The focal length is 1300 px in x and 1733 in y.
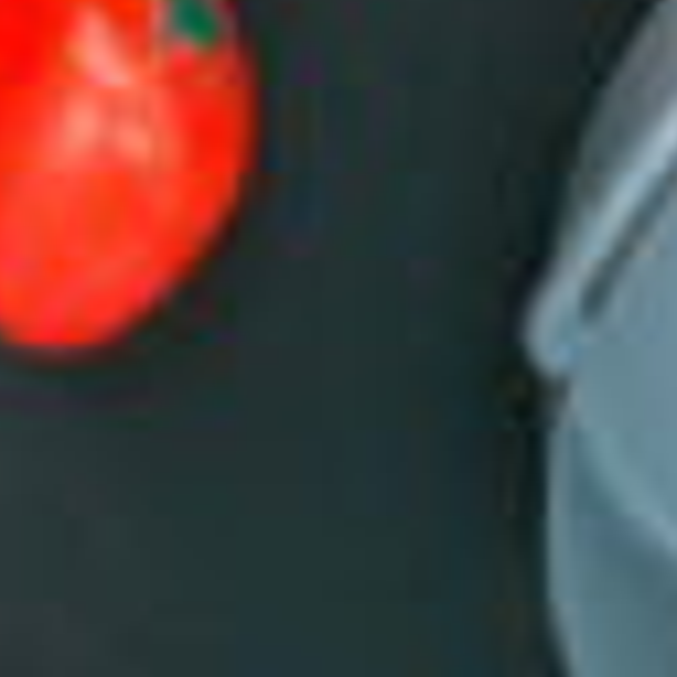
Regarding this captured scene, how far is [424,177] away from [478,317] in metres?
0.026

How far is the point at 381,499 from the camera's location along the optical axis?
0.288 meters

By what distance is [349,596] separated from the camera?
0.295 metres

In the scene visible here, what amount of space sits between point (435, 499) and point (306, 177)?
6.2 centimetres

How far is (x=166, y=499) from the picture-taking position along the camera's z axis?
28.8cm

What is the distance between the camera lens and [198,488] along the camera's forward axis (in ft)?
0.943

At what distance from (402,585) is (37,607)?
0.270ft

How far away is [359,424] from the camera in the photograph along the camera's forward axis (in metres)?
0.282

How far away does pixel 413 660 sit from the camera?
301mm

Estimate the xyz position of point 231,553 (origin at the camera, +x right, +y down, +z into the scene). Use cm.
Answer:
(-2.4, 3.6, 29.2)

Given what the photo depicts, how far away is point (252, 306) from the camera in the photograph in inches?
10.78

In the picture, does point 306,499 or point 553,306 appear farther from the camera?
point 306,499

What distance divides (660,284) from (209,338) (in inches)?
3.72

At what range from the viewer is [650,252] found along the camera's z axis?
0.268 meters

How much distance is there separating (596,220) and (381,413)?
99 mm

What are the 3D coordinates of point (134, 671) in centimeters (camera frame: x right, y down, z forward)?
(-4.7, 5.8, 30.2)

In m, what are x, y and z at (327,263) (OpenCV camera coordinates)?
(-0.002, -0.012, 0.271)

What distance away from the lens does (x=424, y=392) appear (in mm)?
280
